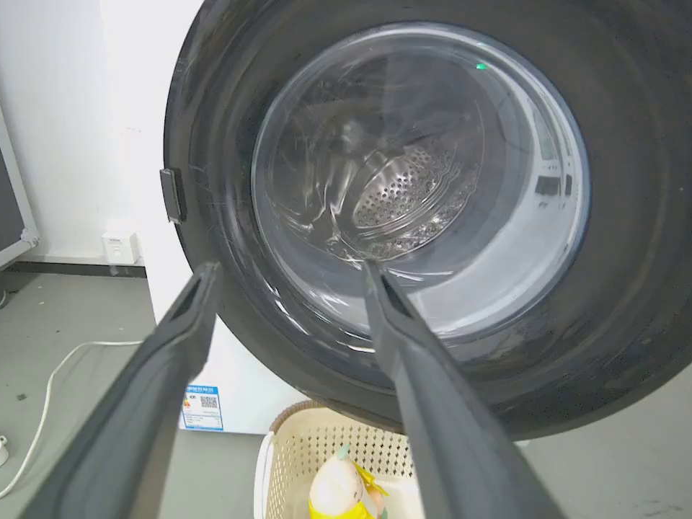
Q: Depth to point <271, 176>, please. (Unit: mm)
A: 420 millimetres
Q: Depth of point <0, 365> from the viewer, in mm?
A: 714 millimetres
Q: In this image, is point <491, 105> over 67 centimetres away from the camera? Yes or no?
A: No
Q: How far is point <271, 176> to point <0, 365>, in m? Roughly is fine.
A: 0.85 metres
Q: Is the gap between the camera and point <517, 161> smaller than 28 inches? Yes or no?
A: Yes
